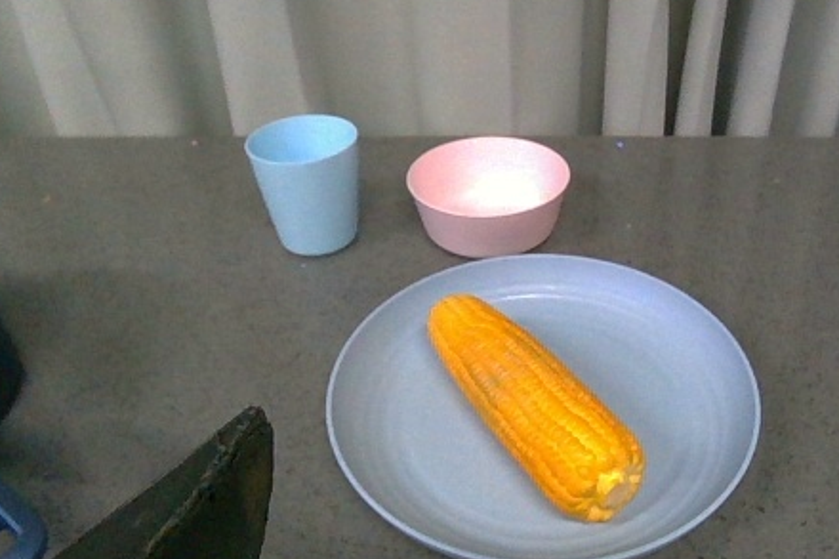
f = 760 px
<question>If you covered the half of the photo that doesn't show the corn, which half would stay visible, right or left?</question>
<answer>Right</answer>
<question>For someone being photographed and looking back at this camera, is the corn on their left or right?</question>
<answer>Left</answer>
